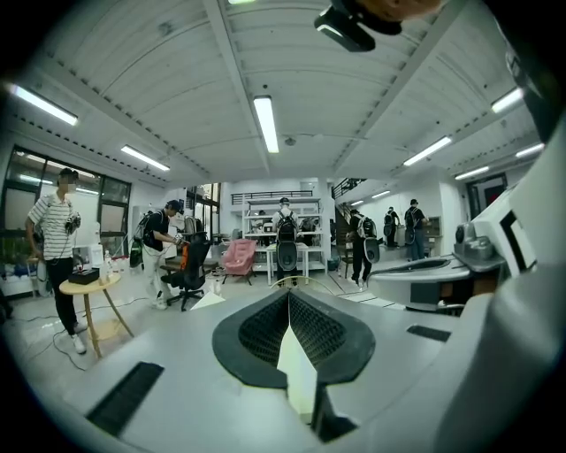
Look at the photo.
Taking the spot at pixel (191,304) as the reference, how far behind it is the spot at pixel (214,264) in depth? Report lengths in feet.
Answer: about 6.0 ft
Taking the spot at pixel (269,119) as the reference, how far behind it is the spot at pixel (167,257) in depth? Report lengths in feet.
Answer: about 6.0 ft
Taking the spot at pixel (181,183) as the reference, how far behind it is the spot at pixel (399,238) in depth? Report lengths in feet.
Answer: about 2.0 ft
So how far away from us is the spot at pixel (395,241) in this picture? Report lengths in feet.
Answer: about 14.0 ft
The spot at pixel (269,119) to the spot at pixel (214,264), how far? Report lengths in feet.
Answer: about 11.7 ft
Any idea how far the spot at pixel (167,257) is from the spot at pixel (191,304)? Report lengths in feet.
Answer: about 9.5 ft
